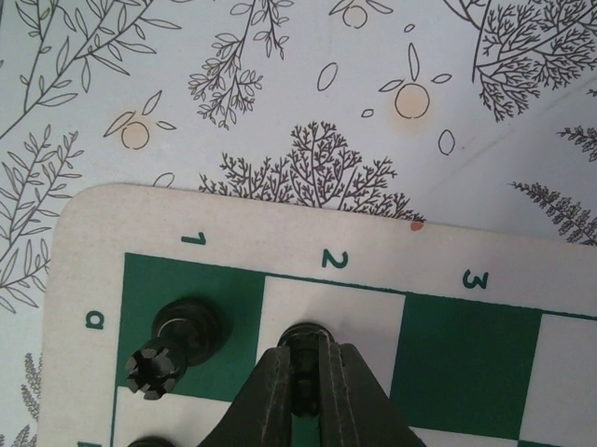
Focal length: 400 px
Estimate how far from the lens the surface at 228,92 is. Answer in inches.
About 4.1in.
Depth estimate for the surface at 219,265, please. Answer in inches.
About 4.2in.
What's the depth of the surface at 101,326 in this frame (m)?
About 0.109m.
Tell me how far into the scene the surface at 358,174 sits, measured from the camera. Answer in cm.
About 10.5cm.
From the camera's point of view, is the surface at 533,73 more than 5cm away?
Yep.
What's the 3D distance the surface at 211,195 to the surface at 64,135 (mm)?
About 42mm.
